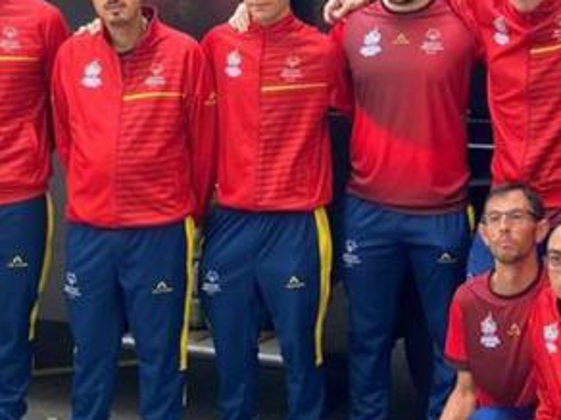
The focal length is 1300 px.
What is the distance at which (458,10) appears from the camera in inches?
175

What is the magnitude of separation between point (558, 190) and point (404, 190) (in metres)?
0.57

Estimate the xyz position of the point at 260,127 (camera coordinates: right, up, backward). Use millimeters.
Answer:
(-67, 292, -4679)

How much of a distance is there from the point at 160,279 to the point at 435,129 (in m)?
1.14

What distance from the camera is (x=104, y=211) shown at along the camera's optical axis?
4.72m

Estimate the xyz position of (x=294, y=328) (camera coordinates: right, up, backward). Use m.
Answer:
(0.05, -0.43, -4.74)

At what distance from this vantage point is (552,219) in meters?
4.11

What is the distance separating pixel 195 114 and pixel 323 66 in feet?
1.63

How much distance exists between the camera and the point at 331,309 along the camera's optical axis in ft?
17.2

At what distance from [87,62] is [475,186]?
1464 mm

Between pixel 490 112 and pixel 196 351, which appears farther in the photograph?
pixel 196 351

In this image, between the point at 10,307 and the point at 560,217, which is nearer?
the point at 560,217

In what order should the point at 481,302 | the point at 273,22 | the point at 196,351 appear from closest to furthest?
1. the point at 481,302
2. the point at 273,22
3. the point at 196,351

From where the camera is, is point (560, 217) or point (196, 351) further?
point (196, 351)

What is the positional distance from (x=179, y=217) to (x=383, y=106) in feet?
2.78

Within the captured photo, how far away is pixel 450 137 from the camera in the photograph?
14.7 feet

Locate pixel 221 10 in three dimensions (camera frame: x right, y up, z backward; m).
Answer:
(-0.22, 0.79, -5.24)

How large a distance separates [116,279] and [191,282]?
27cm

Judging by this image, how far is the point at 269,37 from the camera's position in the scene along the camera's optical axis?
469cm

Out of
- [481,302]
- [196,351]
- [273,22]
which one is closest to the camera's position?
[481,302]

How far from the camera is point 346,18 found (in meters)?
4.68

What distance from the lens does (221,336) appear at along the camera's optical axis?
4.86m

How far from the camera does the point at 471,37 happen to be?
4410mm
